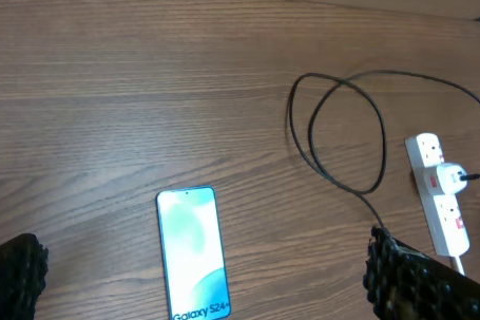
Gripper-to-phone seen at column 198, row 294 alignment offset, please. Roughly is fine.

Lining the jaws up with the phone requires a translation of 1 centimetre to the left and 28 centimetres down.

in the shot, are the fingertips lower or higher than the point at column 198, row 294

The fingertips are higher in the shot.

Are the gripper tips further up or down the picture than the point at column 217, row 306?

In the picture, the gripper tips appear further up.

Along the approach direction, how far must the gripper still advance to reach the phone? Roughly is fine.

Along the gripper's pointing direction, the phone lies ahead of the fingertips by 21 centimetres.

